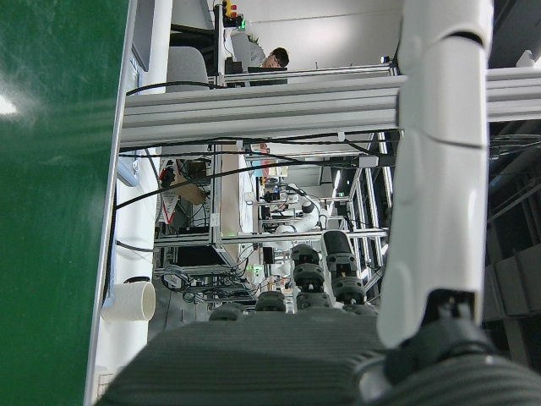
Operator: Which object, the surface at (x=453, y=283) or the surface at (x=19, y=348), has more distance to the camera? Answer in a sentence.
Robot: My answer is the surface at (x=19, y=348).
Operator: Find the depth of the surface at (x=371, y=122). Tell me briefly.
Robot: Depth: 18.5 inches.
Operator: Can you tell how far the surface at (x=45, y=187) is from the camera? Tell me briefly.
Robot: About 8.8 inches.
Operator: Could you figure out which of the surface at (x=139, y=263) and the surface at (x=84, y=118) is farther away? Answer in a sentence.
Robot: The more distant is the surface at (x=139, y=263).
Operator: Along the viewing direction, how far away is the surface at (x=85, y=303)? Answer in a sentence.
Robot: It's roughly 10.2 inches from the lens.
